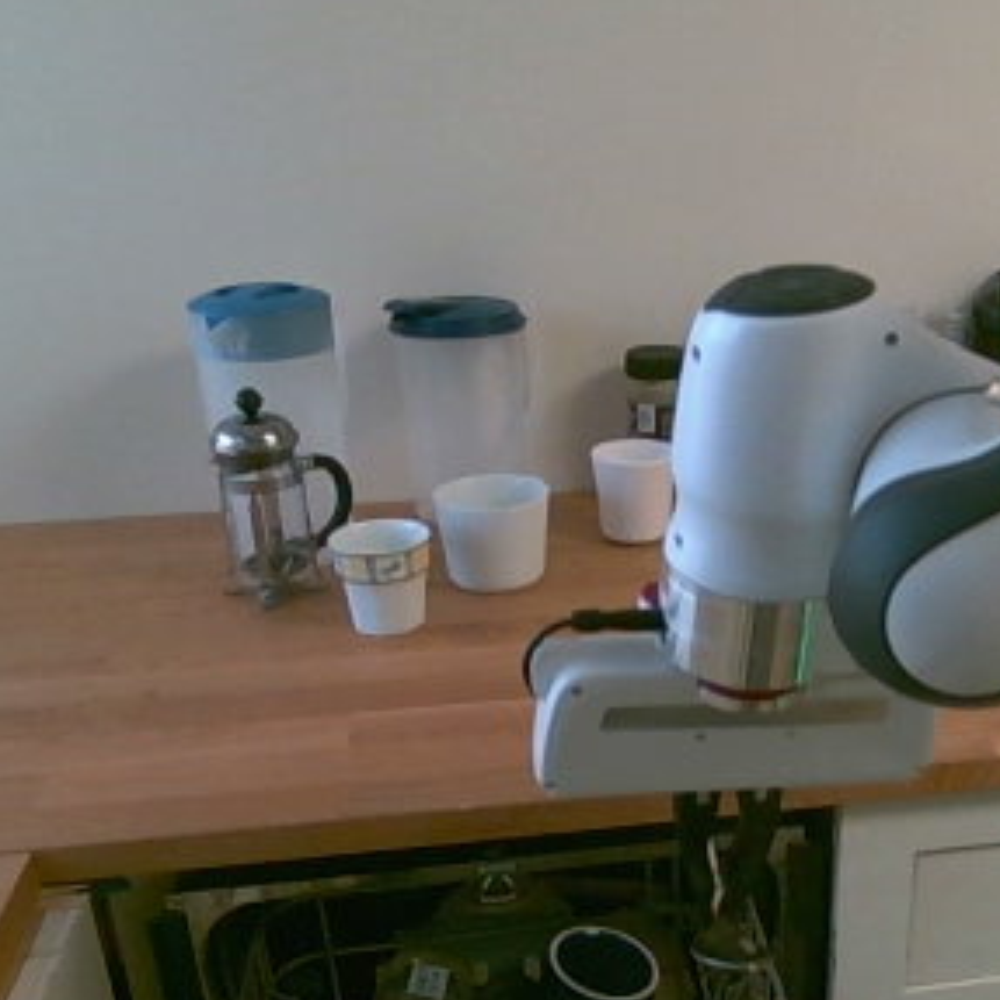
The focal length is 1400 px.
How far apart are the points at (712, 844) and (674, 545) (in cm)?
17.9
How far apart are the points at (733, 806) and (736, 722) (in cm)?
6.2
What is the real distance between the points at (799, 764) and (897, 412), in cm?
19.6
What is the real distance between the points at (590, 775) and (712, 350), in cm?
22.1
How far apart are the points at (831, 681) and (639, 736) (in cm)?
9.6
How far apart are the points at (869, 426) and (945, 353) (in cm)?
4.4
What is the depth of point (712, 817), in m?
0.718
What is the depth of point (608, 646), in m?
0.660
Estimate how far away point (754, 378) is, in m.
0.564
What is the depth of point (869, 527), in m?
0.515
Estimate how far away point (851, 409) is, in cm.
57.9
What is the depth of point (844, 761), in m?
0.704
